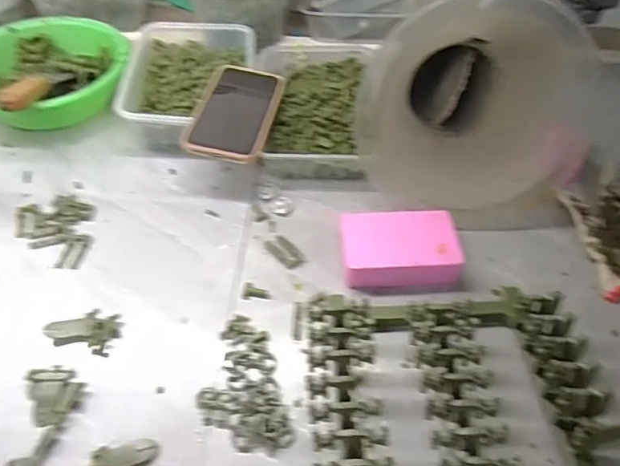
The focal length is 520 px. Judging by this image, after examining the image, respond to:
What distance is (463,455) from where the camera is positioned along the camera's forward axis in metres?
0.339

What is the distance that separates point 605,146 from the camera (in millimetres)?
607

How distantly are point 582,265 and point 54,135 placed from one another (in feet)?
2.013

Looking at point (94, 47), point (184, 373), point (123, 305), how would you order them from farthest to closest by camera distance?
1. point (94, 47)
2. point (123, 305)
3. point (184, 373)

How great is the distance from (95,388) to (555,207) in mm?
479

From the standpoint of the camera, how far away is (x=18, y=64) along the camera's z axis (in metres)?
0.688

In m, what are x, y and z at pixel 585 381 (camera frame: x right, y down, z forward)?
(0.204, 0.110, 0.384)

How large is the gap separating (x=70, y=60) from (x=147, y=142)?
20.7cm

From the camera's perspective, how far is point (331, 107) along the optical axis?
2.056 feet

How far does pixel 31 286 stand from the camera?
0.491 meters

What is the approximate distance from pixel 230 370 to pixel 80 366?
0.414 feet

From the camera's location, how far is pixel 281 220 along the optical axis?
1.815 feet

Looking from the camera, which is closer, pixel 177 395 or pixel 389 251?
pixel 177 395

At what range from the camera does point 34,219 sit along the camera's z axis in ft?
1.791

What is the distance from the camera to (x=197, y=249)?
523 mm

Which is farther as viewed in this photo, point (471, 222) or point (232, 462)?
point (471, 222)

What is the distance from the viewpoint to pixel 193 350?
0.450 meters

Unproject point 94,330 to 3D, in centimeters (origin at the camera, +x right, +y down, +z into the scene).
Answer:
(-18.6, 8.4, 45.2)

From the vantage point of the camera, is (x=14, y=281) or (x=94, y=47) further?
(x=94, y=47)

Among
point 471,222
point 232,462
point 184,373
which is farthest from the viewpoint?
point 471,222

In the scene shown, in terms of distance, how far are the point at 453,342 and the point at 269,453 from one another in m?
0.171

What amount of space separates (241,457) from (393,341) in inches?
6.36

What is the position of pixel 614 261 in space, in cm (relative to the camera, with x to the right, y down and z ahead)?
(29.9, 2.8, 51.0)
